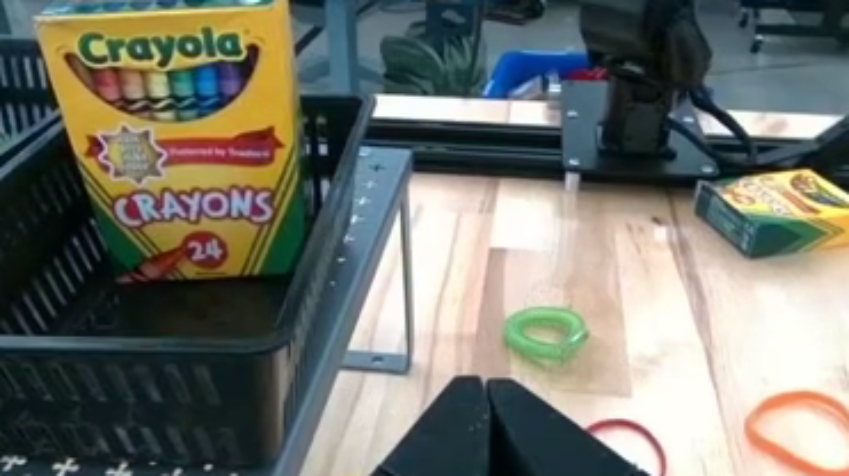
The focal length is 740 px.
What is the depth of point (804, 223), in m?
0.526
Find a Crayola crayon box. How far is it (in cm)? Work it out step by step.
Location: (168, 33)
Endpoints: (62, 112), (297, 93)
Size in the image = √((297 - 62)² + (112 - 93)²) = 236 px
Physical size ≈ 7.4 cm
Depth = focal length · physical size / size in the image = 740 · 7.4 / 236 = 23.2 cm
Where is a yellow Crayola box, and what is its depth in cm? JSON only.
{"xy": [776, 211], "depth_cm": 53.2}
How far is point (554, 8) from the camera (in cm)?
376.6
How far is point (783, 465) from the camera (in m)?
0.372
